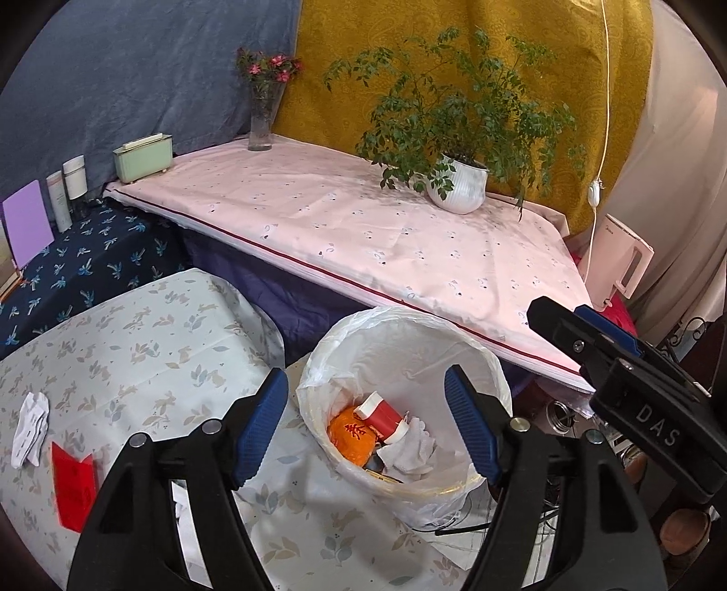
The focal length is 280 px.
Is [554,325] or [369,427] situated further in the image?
[369,427]

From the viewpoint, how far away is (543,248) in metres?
0.652

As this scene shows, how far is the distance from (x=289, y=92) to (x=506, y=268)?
1026 mm

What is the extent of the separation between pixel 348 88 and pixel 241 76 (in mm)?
453

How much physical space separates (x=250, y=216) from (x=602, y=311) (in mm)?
901

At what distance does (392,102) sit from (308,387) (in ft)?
1.816

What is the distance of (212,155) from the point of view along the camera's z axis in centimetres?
79.4

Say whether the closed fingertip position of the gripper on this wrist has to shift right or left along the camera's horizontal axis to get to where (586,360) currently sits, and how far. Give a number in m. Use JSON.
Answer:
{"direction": "right", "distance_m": 0.094}

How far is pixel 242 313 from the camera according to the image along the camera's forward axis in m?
0.497

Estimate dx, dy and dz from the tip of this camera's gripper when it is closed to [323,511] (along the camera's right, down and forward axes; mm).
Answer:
(-35, 153, 58)

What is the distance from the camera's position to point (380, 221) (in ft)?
1.829

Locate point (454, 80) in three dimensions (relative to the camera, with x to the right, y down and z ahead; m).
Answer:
(0.276, -0.659, 0.640)

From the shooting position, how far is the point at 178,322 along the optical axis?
316mm

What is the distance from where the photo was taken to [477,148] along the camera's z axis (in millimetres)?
644

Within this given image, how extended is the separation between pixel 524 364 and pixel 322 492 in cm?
32.0

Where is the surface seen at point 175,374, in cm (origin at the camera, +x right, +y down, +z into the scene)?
(-21.7, 9.1, 25.8)

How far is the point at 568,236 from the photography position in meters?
0.751

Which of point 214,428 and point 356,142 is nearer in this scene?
point 214,428

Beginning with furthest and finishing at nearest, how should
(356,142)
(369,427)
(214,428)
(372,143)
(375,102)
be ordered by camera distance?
(356,142) → (375,102) → (372,143) → (369,427) → (214,428)

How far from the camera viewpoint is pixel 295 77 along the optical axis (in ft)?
2.700

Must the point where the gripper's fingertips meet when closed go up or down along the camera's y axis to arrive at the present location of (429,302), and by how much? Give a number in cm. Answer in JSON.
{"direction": "up", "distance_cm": 2.5}

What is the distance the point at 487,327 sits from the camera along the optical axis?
0.364m

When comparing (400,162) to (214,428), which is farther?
(400,162)

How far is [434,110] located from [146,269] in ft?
2.797

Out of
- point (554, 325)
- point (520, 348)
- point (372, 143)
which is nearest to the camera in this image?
point (554, 325)

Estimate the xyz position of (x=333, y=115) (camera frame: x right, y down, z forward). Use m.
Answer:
(-0.118, -0.684, 0.902)

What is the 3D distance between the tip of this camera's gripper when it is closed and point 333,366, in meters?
0.204
